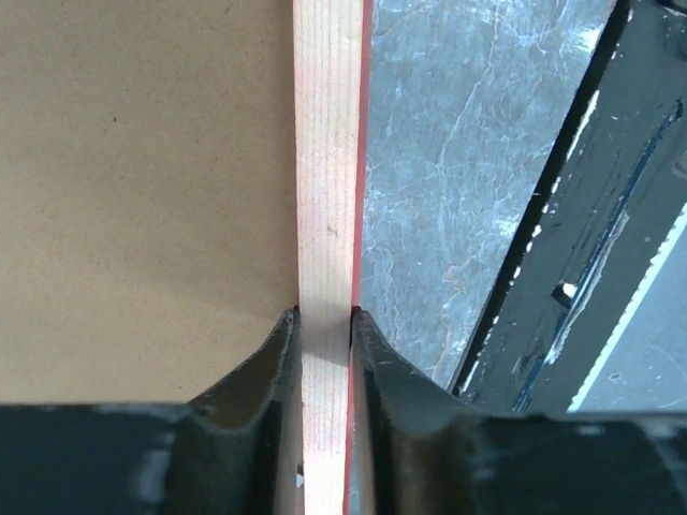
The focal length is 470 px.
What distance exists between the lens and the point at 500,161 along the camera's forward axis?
0.296 metres

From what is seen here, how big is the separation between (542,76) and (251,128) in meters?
0.209

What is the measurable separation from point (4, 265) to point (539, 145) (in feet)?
0.954

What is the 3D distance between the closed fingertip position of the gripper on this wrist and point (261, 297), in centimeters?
3.4

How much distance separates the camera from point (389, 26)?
0.244 m

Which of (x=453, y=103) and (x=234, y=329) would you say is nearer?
(x=234, y=329)

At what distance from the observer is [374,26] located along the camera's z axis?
0.795ft

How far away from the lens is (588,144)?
0.998ft

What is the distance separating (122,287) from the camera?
172mm

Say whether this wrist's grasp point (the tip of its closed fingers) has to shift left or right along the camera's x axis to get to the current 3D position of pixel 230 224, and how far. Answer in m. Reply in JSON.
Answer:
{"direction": "left", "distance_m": 0.034}

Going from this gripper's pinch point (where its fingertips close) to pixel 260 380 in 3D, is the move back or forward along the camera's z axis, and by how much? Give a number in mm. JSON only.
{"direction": "back", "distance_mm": 62}

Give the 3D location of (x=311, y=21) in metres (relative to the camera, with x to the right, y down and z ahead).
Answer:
(-0.007, -0.050, 0.099)

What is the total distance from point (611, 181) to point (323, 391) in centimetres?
27.7

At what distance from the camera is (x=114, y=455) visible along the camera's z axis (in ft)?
0.103

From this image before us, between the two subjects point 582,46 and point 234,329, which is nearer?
point 234,329

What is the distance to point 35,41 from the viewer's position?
13.5cm

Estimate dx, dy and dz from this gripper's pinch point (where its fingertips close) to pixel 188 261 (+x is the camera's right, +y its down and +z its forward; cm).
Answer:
(-5.1, -1.8, 1.7)

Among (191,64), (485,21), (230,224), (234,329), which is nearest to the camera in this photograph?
(191,64)

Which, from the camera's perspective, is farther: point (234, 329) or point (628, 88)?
point (628, 88)

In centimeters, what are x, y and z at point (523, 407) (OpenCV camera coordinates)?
(15.8, 13.2, 40.9)

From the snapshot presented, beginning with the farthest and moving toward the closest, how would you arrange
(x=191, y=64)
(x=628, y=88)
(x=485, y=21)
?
(x=628, y=88)
(x=485, y=21)
(x=191, y=64)

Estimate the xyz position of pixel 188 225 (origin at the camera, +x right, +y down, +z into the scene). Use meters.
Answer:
(-0.054, -0.011, 0.160)

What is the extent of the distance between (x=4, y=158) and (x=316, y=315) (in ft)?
0.383

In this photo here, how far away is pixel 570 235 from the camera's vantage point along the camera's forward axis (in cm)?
33.5

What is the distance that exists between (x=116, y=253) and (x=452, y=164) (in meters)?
0.201

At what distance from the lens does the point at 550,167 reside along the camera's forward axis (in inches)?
12.07

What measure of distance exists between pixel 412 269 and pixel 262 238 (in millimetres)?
176
